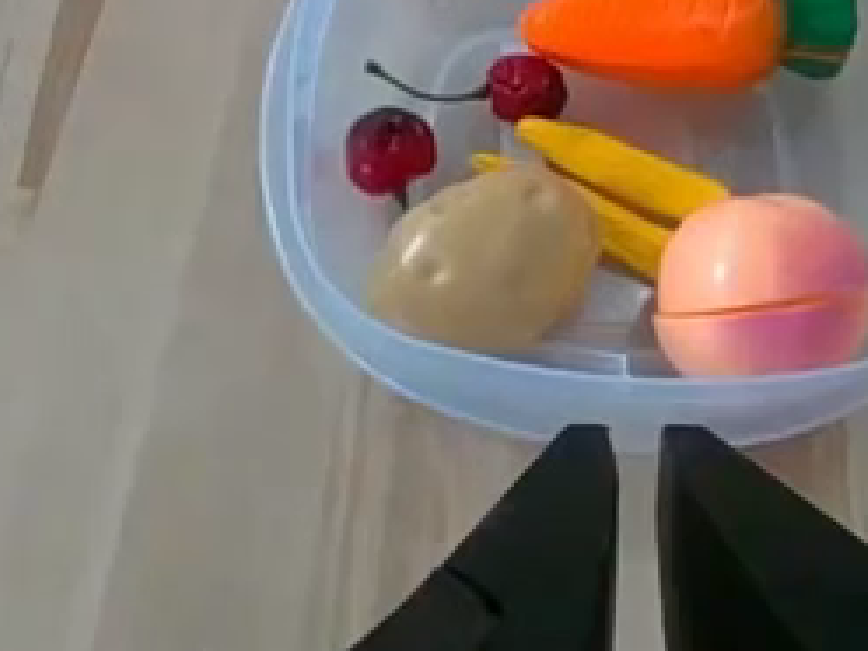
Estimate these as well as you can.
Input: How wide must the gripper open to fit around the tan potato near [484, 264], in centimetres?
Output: 5 centimetres
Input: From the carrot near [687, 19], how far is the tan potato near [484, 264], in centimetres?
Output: 9 centimetres
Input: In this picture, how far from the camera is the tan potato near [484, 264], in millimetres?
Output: 272 millimetres
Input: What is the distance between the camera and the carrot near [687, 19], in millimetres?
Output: 305 millimetres
